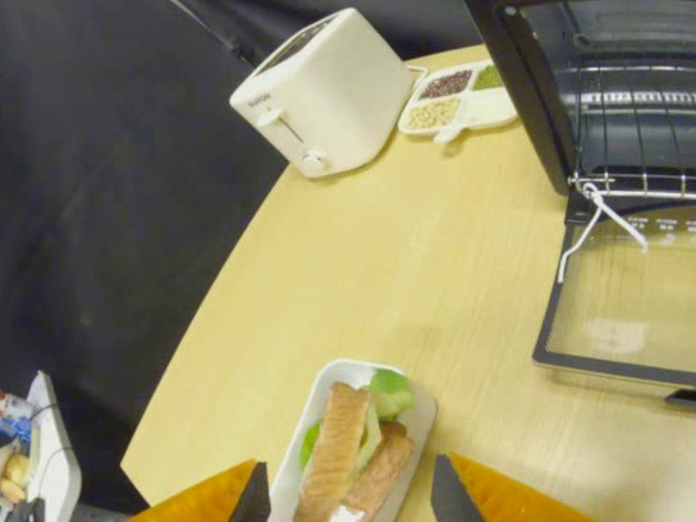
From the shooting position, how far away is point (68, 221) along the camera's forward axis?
27.90 inches

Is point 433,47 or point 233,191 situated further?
point 233,191

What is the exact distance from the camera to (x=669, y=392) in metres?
0.175

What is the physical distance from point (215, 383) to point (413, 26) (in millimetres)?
722

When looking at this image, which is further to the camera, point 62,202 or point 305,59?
point 62,202

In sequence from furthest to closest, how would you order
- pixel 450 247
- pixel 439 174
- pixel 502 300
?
pixel 439 174 → pixel 450 247 → pixel 502 300

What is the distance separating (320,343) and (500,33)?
0.298 meters

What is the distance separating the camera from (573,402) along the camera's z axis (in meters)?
0.208

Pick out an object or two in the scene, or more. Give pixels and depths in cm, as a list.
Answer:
- bench (417, 245): 35.6 cm
- little sectioned dish (461, 100): 43.3 cm

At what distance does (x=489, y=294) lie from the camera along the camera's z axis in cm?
28.8

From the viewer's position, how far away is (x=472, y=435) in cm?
23.1

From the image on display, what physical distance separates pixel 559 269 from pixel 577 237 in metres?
0.037

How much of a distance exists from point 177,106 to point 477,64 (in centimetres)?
60.8

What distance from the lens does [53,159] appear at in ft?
2.135

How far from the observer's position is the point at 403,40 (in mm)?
676

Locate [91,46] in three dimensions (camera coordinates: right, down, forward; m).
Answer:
(-0.506, -0.522, 0.613)

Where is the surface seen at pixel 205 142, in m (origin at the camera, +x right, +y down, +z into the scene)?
(-0.306, -0.304, 0.845)

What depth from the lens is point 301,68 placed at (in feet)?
1.200
